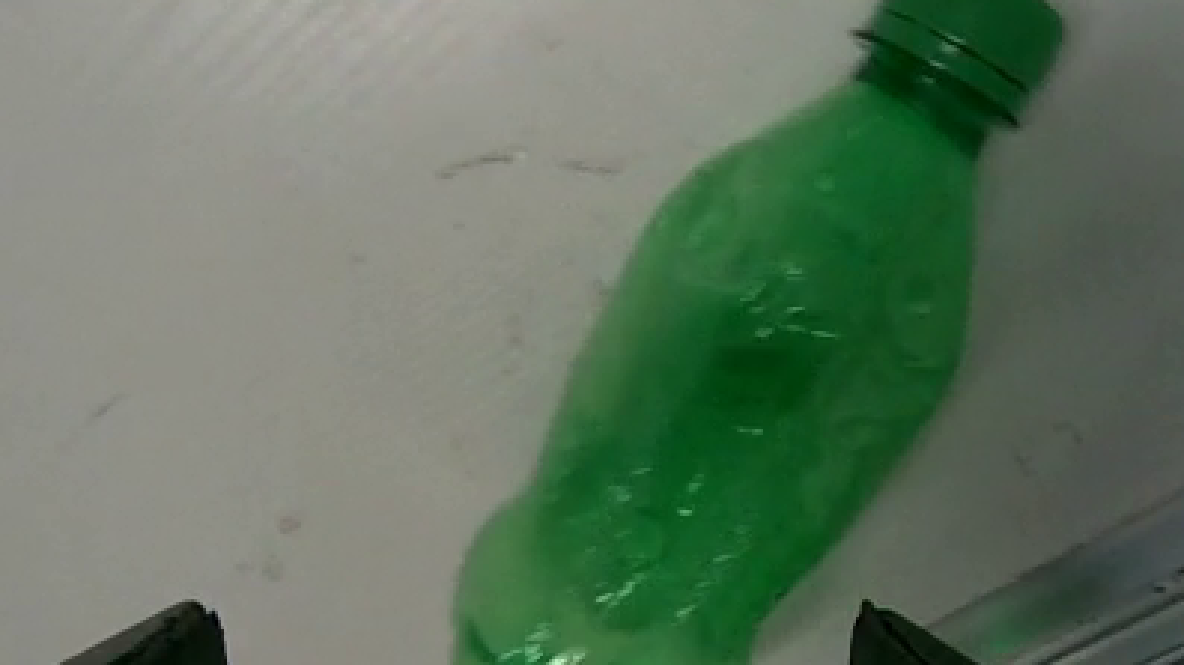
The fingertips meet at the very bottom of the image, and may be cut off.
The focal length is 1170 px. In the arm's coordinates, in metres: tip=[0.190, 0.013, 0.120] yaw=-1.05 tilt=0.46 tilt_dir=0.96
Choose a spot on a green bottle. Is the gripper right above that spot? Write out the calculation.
Green bottle: pixel (747, 410)
Going straight down, the gripper lands at: (618, 452)
Offset right in the image ≈ 0.020 m
Offset up in the image ≈ 0.009 m
Image right, in the arm's axes = (cos(yaw), sin(yaw)) = (cos(-1.05), sin(-1.05)) = (0.498, -0.867)
Image up, in the arm's axes = (-sin(yaw), cos(yaw)) = (0.867, 0.498)
Move = offset right × image right + offset up × image up = 0.020 × (0.498, -0.867) + 0.009 × (0.867, 0.498) = (0.018, -0.013) m
New position = tip + move = (0.190, 0.013) + (0.018, -0.013) = (0.208, 0.000) m
Length of the move = √(0.018² + (-0.013)²) = 0.022 m
Lined up (within 0.02 m)? 0.022 ≥ 0.02, so no
